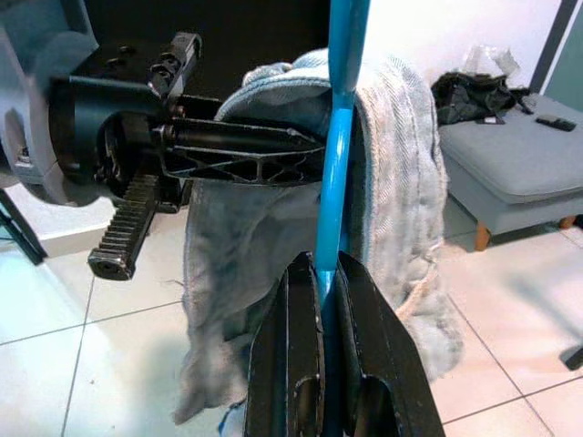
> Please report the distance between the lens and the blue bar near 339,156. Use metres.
0.098
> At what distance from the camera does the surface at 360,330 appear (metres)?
0.071
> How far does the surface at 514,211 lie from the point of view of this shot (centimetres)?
94.9
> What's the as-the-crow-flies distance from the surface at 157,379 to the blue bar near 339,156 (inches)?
38.7
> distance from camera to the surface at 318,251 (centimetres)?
9.1
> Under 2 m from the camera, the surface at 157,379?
Yep.
